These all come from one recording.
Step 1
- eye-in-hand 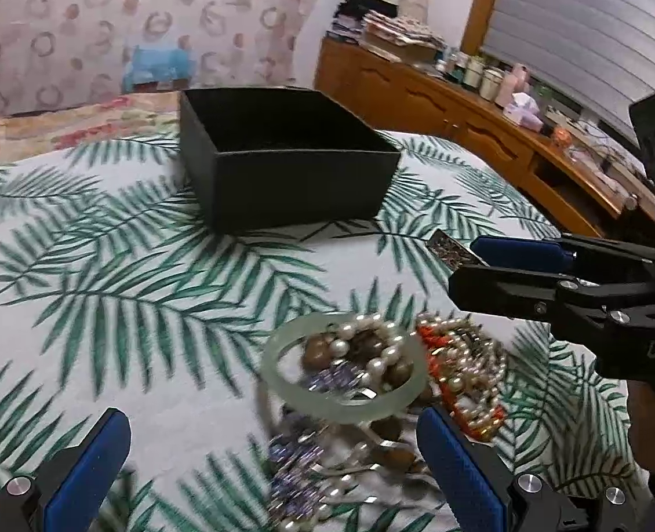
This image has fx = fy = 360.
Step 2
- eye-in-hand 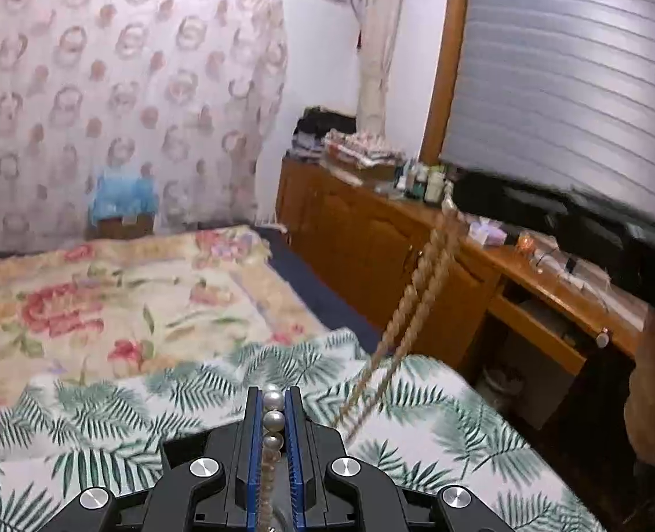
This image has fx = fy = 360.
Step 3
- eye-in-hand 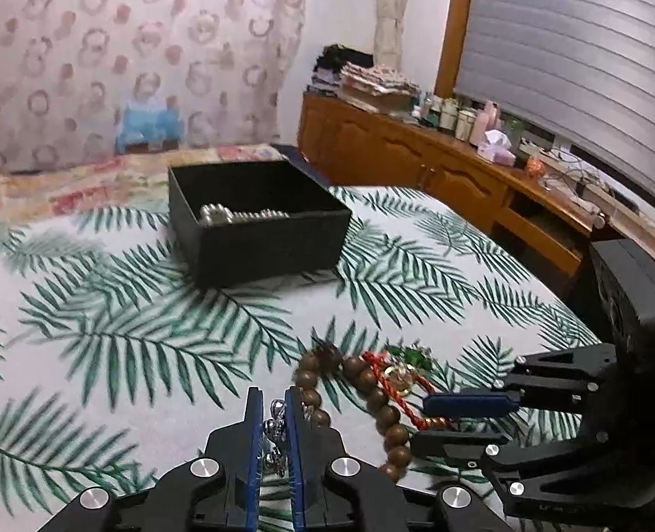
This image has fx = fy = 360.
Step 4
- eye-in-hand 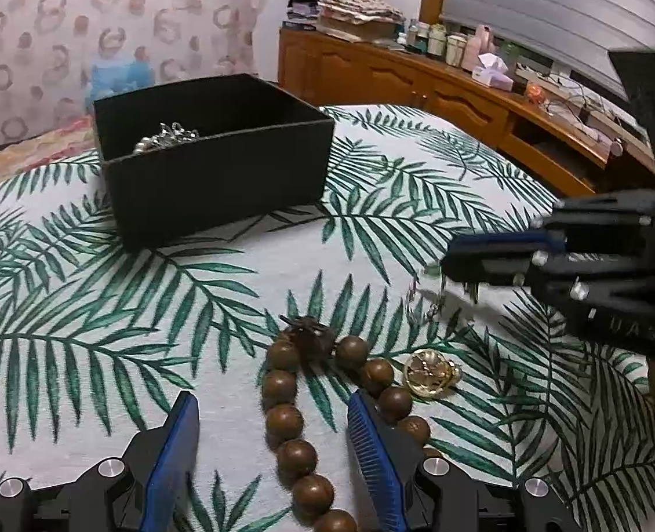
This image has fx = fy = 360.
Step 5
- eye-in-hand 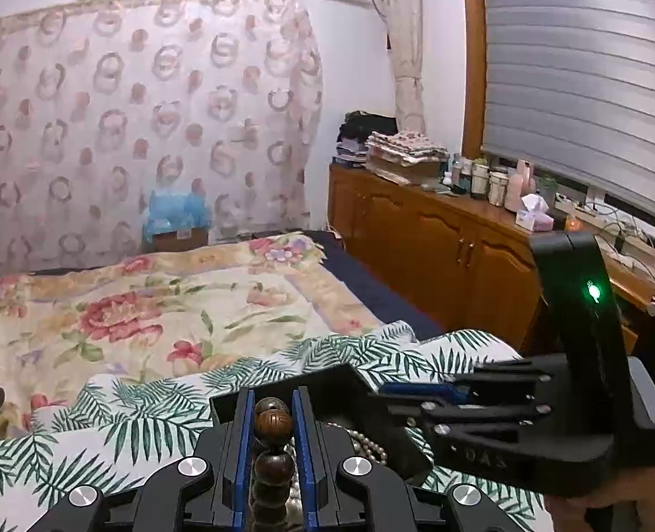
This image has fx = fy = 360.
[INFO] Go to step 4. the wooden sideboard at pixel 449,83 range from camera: 1197 mm
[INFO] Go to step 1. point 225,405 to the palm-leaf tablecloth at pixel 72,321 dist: 89 mm
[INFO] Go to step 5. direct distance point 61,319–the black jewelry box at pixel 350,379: 1001 mm
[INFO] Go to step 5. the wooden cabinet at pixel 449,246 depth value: 1521 mm
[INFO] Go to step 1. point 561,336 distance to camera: 113 mm
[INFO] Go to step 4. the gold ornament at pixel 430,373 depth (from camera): 145 mm
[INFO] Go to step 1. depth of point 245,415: 136 mm
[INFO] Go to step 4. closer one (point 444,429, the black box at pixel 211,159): point 444,429
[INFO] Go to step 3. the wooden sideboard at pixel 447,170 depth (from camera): 1424 mm
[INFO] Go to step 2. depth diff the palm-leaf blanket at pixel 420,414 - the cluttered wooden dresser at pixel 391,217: -1200 mm
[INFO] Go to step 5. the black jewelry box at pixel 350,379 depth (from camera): 304 mm
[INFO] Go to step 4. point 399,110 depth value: 421 mm
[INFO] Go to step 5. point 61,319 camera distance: 862 mm
